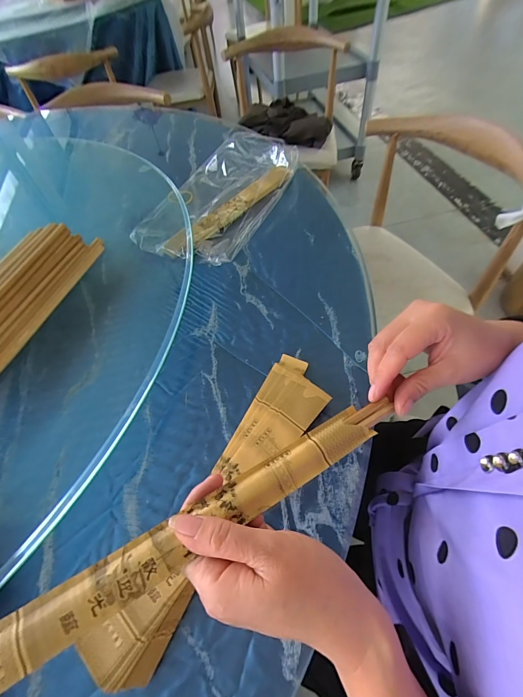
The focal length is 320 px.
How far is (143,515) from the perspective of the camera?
0.283m

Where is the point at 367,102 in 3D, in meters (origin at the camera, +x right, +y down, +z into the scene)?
(0.539, -1.244, 1.635)

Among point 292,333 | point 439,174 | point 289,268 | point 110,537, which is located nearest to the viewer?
point 110,537

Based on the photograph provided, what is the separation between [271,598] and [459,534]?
0.145 metres

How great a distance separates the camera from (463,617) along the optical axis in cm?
20.1

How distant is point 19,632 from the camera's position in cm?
16.4

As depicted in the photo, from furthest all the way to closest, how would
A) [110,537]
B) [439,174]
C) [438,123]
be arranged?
[439,174] → [438,123] → [110,537]

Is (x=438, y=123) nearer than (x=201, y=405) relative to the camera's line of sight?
No

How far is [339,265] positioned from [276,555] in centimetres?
36.3

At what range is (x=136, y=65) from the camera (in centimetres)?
187.9

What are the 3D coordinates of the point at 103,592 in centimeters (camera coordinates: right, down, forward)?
(-8.5, 13.2, 17.4)

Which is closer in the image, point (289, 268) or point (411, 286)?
point (289, 268)

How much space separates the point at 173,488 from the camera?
29.5cm

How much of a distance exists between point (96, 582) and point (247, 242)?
1.355 ft

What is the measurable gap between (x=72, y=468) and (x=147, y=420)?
3.19 inches

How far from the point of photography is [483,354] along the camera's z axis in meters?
0.247

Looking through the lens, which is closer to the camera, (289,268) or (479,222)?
(289,268)

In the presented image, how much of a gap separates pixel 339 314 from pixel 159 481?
0.265 metres

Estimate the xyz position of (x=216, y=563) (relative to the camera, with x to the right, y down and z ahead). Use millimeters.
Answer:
(-25, 121, 181)

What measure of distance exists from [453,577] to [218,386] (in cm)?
24.8

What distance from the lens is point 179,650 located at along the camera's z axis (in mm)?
231

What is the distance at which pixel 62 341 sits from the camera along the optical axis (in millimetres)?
361

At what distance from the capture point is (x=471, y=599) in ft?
0.646
